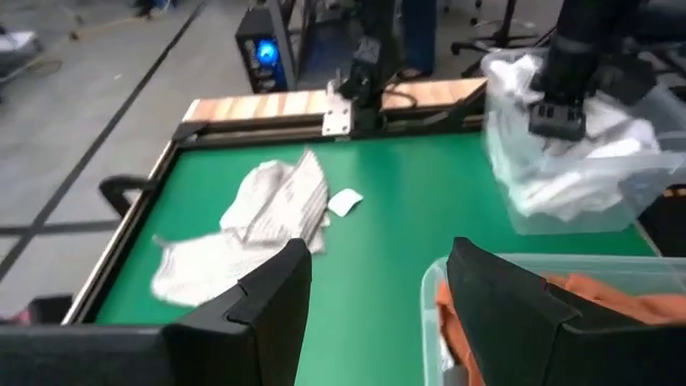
**Question:** How far does the camera sit from the orange towel seen at <651, 309>? Answer in m. Leave out the unit.
**Answer:** 0.264

**Question:** Determine the left-right offset of the orange towel seen at <651, 309> from the fingertips. Answer in m. Leave out the unit. Positive means left.
**Answer:** -0.224

